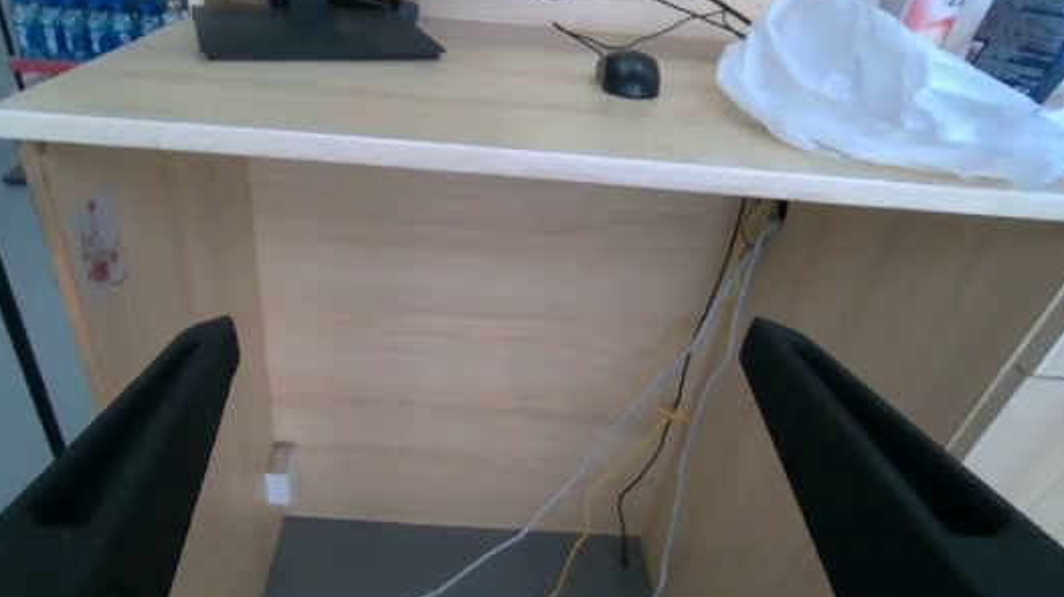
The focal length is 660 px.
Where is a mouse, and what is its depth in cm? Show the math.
Location: (628, 73)
Edge pixels: (595, 70), (660, 77)
Apparent span = sqrt((660 - 595)**2 + (77 - 70)**2) = 65 px
Real span ~ 5.5 cm
Depth = focal length * real span / apparent span = 660 * 5.5 / 65 = 55.8 cm
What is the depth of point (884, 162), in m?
0.445
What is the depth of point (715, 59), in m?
0.705
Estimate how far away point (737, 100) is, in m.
0.513
